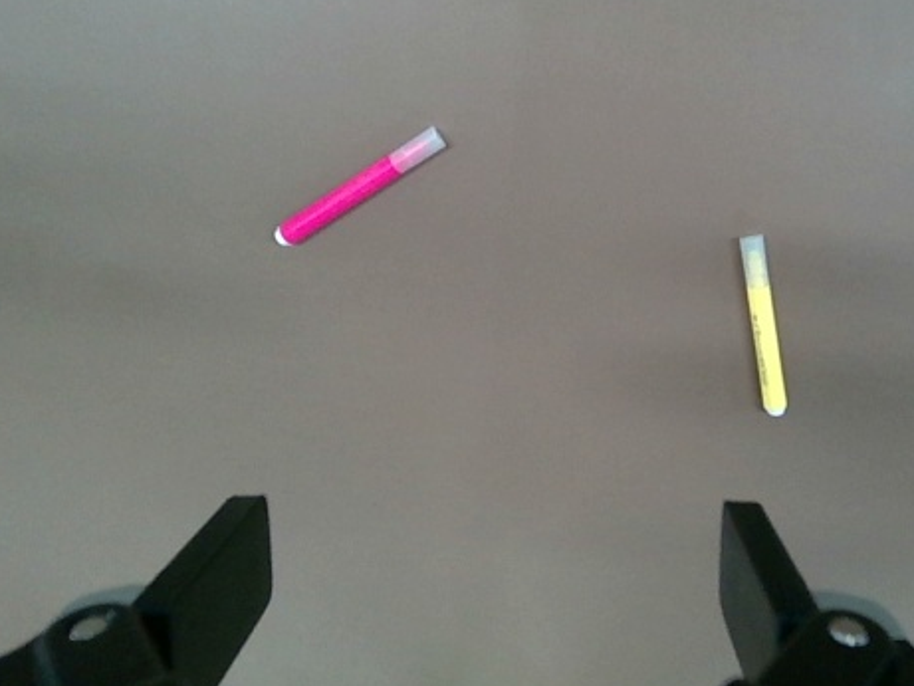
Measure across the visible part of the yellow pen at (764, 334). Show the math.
Real size: about 13.1 cm
Opposite edges: (751, 237), (776, 414)
Size in the image = sqrt((776 - 751)^2 + (414 - 237)^2) = 179 px
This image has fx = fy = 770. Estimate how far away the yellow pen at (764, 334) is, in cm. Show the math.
Distance = focal length * real size / size in the image = 770 * 13.1 / 179 = 56.4 cm
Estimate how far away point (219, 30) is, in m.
0.500
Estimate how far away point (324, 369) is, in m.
0.553
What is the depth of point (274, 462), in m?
0.571
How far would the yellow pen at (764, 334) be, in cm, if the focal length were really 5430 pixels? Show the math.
Distance = focal length * real size / size in the image = 5430 * 13.1 / 179 = 397.4 cm
